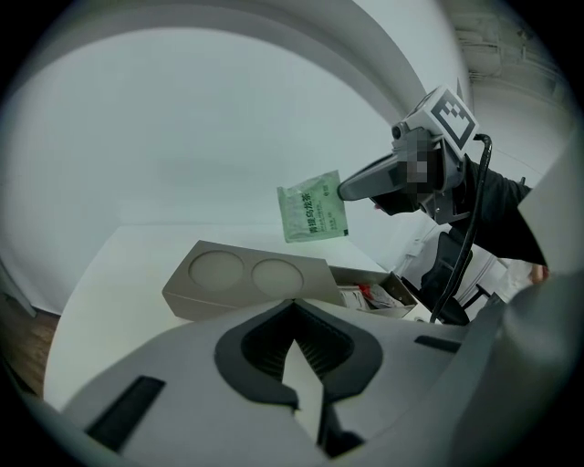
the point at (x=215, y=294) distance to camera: 14.5 centimetres
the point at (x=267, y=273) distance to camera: 20.2 centimetres
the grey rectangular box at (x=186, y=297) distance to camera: 12.6 centimetres
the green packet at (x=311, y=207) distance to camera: 17.6 centimetres
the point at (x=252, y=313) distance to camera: 7.8 centimetres
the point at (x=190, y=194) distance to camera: 32.9 centimetres
